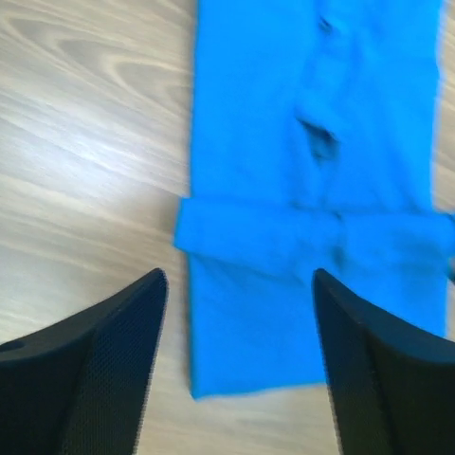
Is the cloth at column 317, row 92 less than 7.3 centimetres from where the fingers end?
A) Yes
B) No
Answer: B
